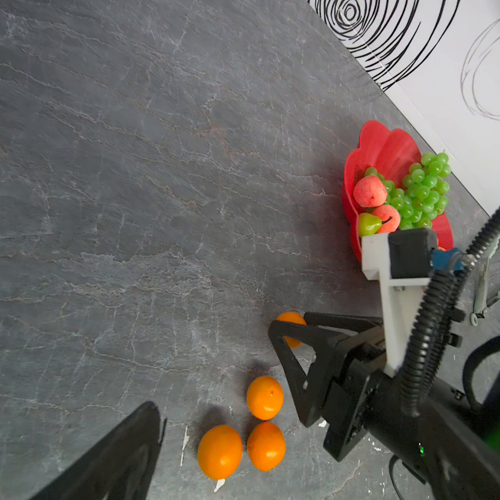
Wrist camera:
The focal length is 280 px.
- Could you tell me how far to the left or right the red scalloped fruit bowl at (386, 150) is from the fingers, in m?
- Roughly 0.144m to the right for the red scalloped fruit bowl at (386, 150).
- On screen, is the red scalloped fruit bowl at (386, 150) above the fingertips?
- Yes.
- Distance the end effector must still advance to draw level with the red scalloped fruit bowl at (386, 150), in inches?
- Around 14.8in forward.
